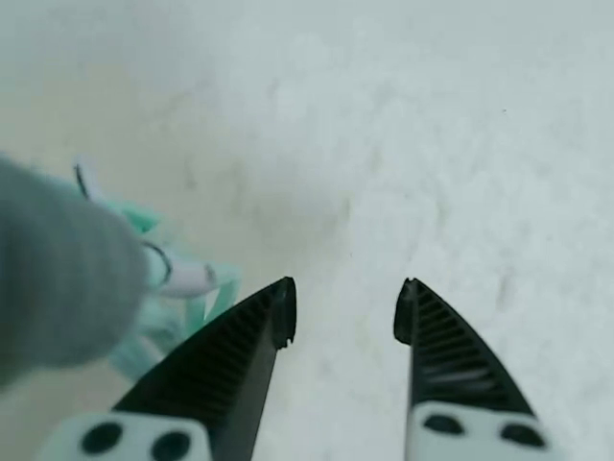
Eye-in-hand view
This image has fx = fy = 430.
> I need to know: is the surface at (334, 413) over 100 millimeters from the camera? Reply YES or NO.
YES.
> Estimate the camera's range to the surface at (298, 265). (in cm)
It's about 18 centimeters away.
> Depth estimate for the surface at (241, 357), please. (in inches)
That's 4 inches.
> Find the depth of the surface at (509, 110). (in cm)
That's 19 centimeters.
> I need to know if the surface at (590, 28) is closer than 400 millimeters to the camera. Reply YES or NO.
YES.
